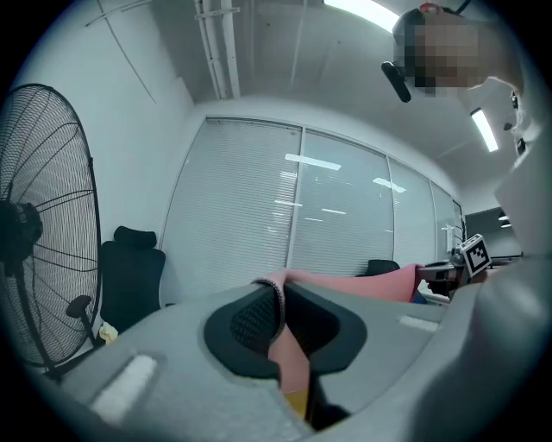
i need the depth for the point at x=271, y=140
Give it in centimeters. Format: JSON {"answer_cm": 114.9}
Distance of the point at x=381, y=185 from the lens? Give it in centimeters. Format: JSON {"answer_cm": 116.9}
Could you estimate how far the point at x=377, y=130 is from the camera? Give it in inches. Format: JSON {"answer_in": 51.3}
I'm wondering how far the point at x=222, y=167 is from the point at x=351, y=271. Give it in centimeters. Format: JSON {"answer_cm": 145.4}
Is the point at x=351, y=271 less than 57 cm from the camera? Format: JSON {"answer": false}
